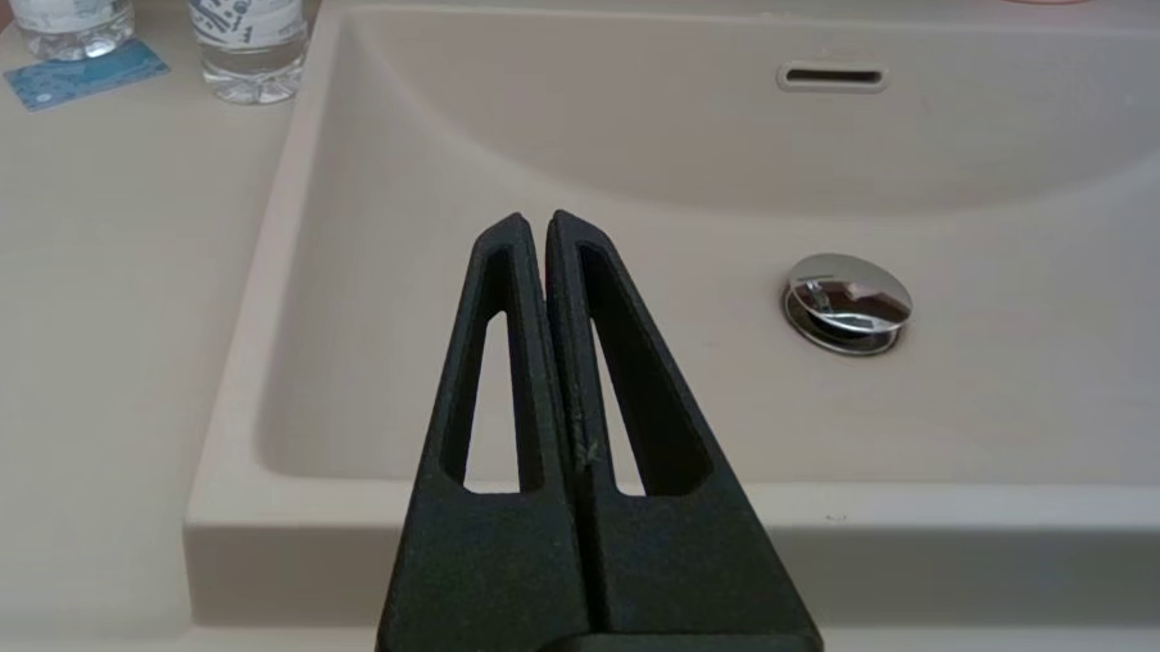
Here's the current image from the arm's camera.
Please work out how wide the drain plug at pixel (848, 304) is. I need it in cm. 6.4 centimetres
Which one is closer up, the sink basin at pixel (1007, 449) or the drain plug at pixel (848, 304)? the sink basin
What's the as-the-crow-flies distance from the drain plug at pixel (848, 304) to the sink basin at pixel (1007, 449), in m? 0.103 metres
